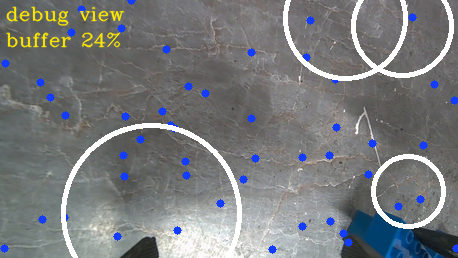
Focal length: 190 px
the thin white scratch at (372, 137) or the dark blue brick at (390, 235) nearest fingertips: the dark blue brick
